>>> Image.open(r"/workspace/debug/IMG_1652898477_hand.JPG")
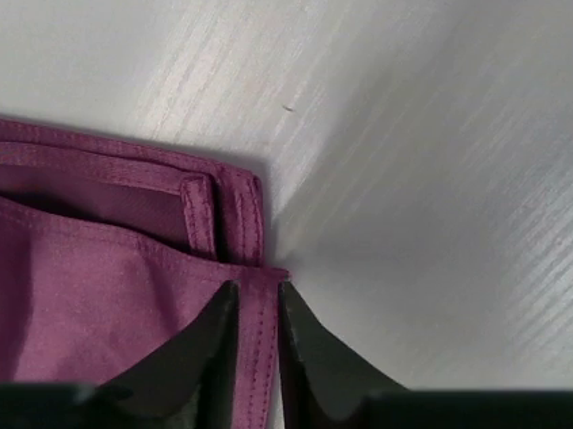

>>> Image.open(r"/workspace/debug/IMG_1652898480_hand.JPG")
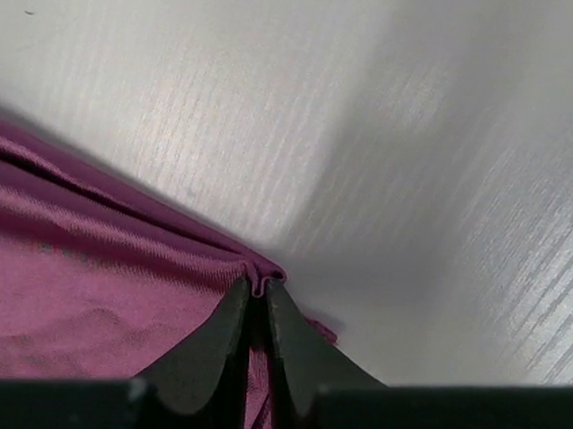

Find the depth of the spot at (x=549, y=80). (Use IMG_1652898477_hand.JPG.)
About 12.2 cm.
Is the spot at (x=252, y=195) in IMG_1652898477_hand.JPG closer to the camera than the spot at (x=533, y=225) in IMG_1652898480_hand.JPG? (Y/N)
N.
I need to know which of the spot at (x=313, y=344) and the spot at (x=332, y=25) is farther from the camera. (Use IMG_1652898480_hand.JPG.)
The spot at (x=332, y=25).
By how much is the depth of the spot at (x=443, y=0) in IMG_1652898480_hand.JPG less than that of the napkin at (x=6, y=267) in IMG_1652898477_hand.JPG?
6.1 cm.
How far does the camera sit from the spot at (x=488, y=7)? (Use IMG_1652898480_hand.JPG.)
About 12.1 cm.
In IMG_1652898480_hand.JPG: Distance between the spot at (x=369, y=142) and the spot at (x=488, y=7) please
About 4.0 cm.
